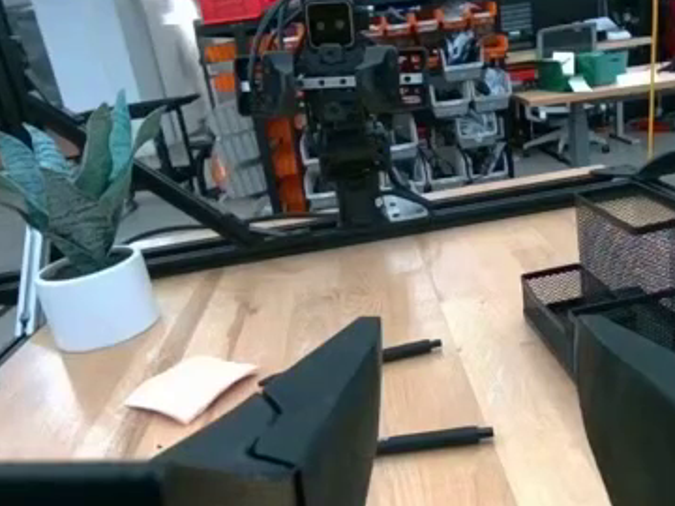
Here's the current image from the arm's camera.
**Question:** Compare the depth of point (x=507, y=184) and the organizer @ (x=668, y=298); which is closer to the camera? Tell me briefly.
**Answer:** Going with the organizer @ (x=668, y=298).

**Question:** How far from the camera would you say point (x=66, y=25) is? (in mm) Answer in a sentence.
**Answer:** Point (x=66, y=25) sits about 4807 millimeters away.

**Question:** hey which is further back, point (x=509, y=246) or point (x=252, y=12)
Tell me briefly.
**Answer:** Point (x=252, y=12).

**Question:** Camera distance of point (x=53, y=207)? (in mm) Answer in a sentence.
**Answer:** Its depth is about 567 millimeters.

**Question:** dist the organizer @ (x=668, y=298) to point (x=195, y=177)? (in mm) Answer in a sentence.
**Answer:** It's about 4331 millimeters.

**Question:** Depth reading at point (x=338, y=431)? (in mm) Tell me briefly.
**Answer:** Roughly 73 millimeters from the viewpoint.

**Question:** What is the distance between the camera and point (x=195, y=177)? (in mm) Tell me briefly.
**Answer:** About 4502 millimeters from the camera.

